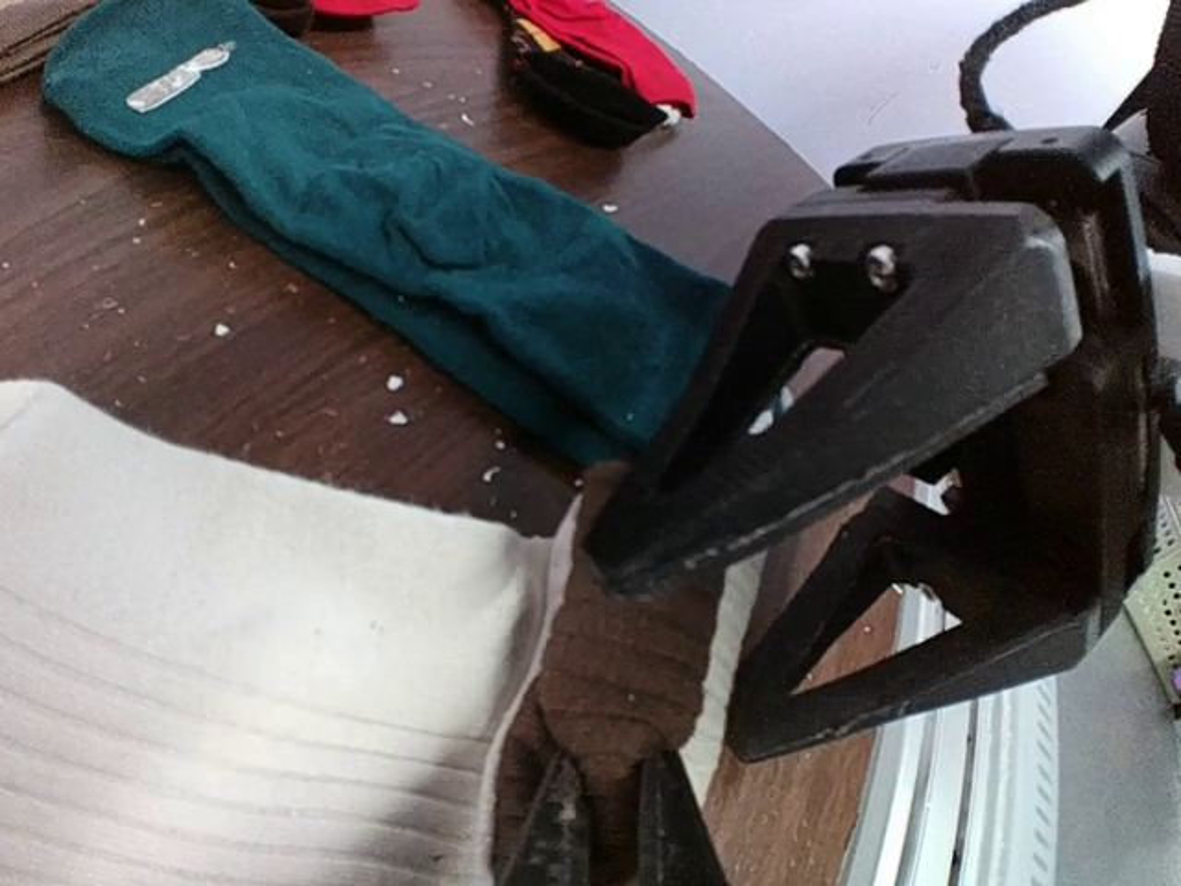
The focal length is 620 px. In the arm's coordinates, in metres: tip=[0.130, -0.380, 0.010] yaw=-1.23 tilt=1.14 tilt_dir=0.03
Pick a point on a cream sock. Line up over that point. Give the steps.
Cream sock: at (240, 628)
Where the gripper would land: (612, 778)
Gap right in the image: about -0.061 m
Gap up in the image: about 0.016 m
Image right, in the arm's axes = (cos(yaw), sin(yaw)) = (cos(-1.23), sin(-1.23)) = (0.334, -0.942)
Image up, in the arm's axes = (-sin(yaw), cos(yaw)) = (0.942, 0.334)
Move = gap right * image right + gap up * image up = -0.061 * (0.334, -0.942) + 0.016 * (0.942, 0.334) = (-0.005, 0.063) m
Goal = tip + move = (0.130, -0.380) + (-0.005, 0.063) = (0.125, -0.317) m
Length of the move = sqrt((-0.005)^2 + 0.063^2) = 0.063 m
Lined up before moving (within 0.02 m)? 0.063 >= 0.02, so no
